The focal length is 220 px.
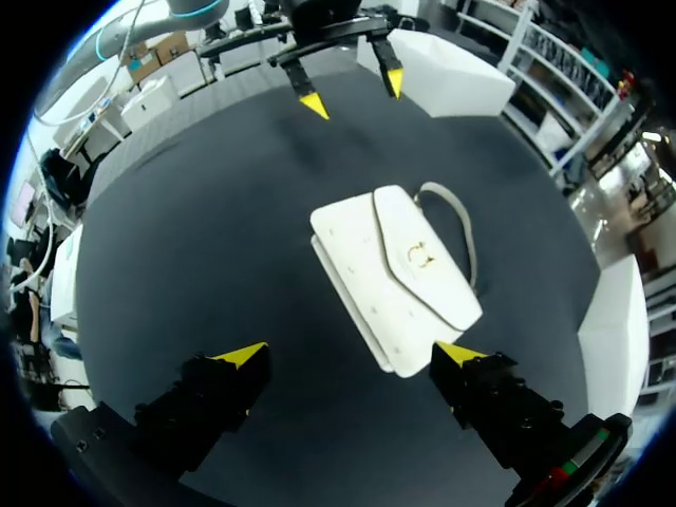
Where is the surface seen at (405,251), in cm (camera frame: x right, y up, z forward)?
(5.9, 1.1, 23.2)

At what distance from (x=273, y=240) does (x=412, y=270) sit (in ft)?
0.594

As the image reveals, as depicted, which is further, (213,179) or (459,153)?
(459,153)

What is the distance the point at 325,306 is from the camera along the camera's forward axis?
26.2 centimetres

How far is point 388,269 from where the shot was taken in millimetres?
224

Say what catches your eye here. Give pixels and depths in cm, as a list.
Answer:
- bag [395, 276]: 21.9 cm

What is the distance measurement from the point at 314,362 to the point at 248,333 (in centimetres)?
8.7

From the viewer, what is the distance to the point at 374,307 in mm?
211

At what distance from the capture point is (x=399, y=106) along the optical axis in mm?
417

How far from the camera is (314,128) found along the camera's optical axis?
0.366m

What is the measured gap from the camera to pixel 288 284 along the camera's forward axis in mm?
267

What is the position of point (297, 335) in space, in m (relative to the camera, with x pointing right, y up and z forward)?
(-0.061, -0.086, 0.248)

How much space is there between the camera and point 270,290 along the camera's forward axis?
0.263m

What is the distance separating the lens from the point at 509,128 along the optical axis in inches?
18.49

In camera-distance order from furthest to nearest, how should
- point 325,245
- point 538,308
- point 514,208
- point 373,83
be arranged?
point 373,83, point 514,208, point 538,308, point 325,245

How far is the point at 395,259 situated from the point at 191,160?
0.426 metres

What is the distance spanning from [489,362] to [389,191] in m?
0.231

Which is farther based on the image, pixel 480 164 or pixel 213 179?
pixel 480 164
